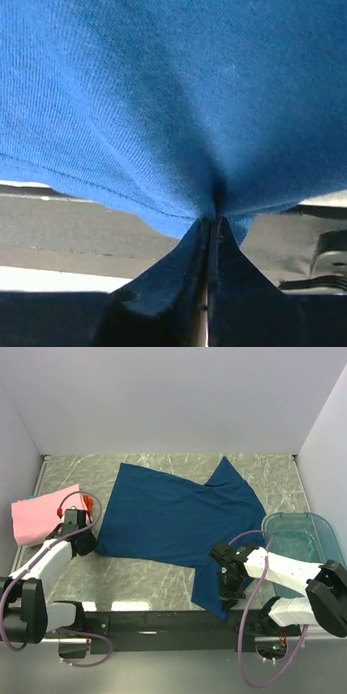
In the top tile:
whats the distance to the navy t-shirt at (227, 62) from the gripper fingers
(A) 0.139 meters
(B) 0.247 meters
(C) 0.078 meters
(C) 0.078 meters

